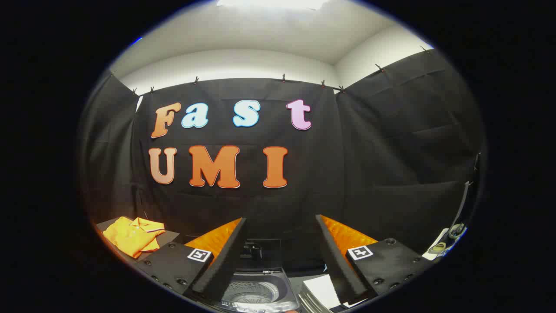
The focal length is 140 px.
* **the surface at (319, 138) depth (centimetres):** 105.8
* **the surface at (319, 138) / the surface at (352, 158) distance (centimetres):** 32.8
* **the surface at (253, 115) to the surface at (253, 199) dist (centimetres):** 68.4
